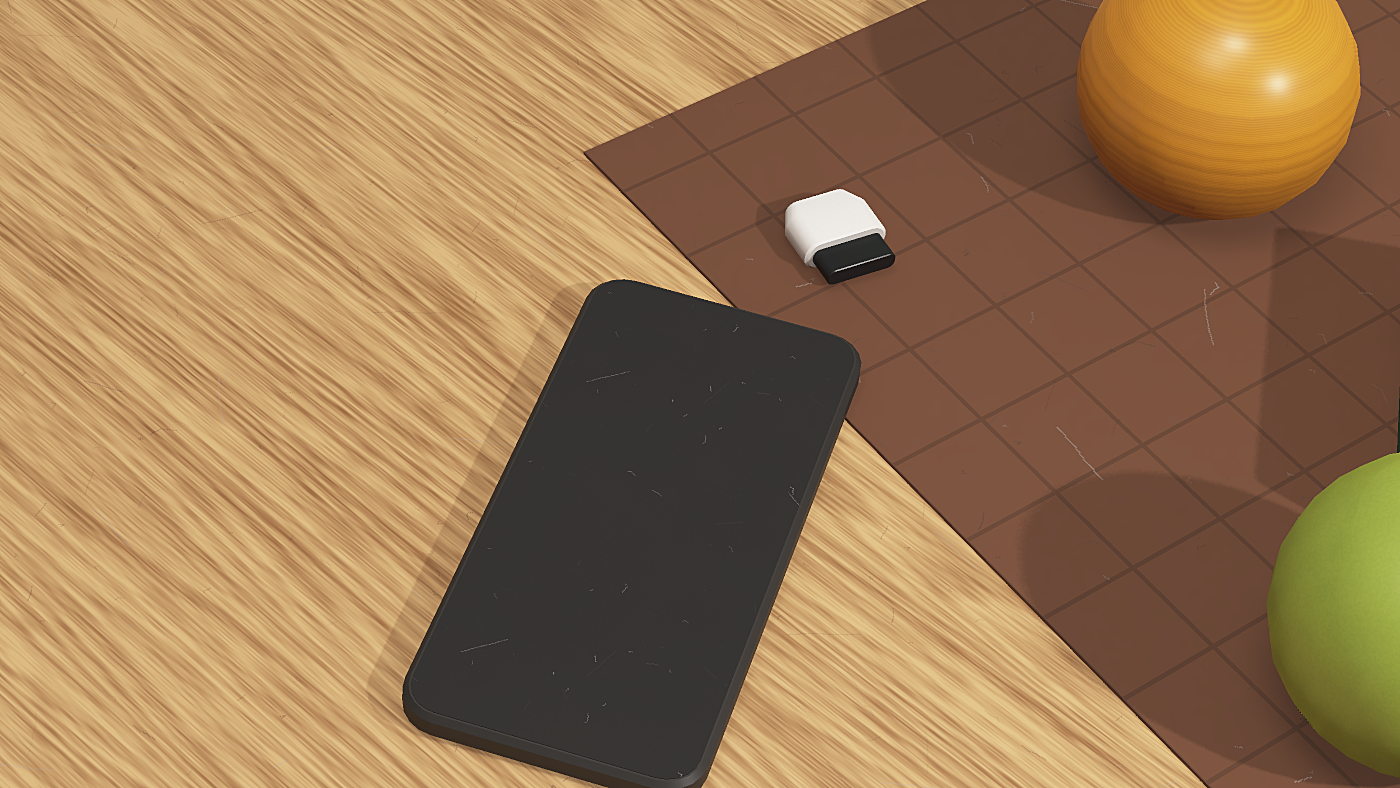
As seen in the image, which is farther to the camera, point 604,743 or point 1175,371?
point 1175,371

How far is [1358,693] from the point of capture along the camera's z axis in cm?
75.2

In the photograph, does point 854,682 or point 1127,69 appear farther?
point 1127,69

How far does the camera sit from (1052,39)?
3.189 feet

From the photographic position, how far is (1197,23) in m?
0.88

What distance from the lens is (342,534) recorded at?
823 mm

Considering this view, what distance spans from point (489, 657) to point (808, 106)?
0.757 ft

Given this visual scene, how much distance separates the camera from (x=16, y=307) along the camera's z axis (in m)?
0.87

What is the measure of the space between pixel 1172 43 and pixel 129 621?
317 millimetres

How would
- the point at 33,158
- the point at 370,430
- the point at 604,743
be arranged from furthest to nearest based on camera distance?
the point at 33,158
the point at 370,430
the point at 604,743

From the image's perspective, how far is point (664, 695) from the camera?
783 mm

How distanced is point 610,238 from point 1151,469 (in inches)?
6.47

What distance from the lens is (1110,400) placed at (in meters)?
0.87

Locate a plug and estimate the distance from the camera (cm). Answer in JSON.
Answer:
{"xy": [838, 236], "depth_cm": 89.4}

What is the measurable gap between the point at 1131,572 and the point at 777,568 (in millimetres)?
93

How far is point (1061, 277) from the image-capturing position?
35.54 inches

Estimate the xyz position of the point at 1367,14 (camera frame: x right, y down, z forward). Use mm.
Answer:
(204, -116, 990)

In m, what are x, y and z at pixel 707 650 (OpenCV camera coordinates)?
(0.002, 0.063, 0.794)
